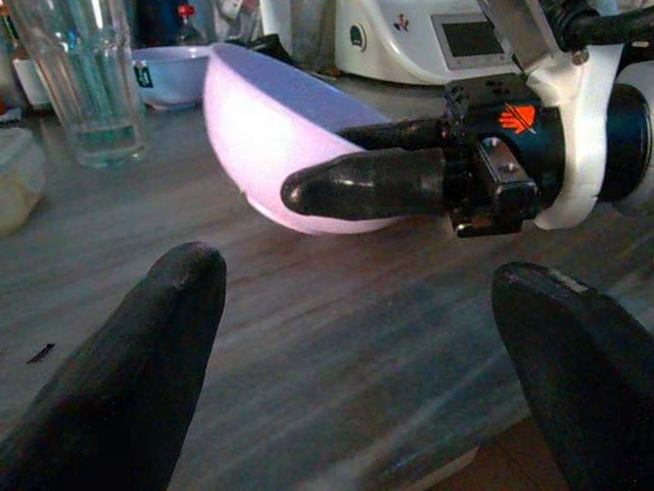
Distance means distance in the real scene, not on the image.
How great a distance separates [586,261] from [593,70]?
0.10m

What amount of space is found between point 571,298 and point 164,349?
7.4cm

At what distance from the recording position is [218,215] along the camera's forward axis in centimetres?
25.1

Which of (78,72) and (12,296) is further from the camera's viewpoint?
(78,72)

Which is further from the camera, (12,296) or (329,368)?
(12,296)

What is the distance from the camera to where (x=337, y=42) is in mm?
664

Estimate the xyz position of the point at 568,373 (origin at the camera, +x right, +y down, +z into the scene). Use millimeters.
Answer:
(42, 23, 74)

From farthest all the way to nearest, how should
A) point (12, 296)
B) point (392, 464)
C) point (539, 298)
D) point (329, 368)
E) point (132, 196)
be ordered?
point (132, 196)
point (12, 296)
point (329, 368)
point (392, 464)
point (539, 298)

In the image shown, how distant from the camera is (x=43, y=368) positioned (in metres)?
0.15

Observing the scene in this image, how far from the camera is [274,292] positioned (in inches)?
7.30

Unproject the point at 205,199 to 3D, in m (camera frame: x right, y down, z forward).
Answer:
(-0.083, -0.030, 0.270)

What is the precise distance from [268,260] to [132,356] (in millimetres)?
146

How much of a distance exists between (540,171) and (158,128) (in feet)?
1.23

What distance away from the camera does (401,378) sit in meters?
0.14

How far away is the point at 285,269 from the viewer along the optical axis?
20.0 cm

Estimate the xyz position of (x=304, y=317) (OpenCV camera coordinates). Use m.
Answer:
(-0.012, 0.030, 0.171)

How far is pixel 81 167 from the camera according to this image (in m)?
0.33

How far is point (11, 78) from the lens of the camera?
466 mm

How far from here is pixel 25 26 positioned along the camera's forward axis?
0.29 meters

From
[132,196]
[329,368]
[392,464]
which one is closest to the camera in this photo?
[392,464]

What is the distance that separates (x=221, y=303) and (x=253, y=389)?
0.06 metres

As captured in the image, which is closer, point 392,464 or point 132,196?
point 392,464

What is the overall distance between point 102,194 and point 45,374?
0.17 meters
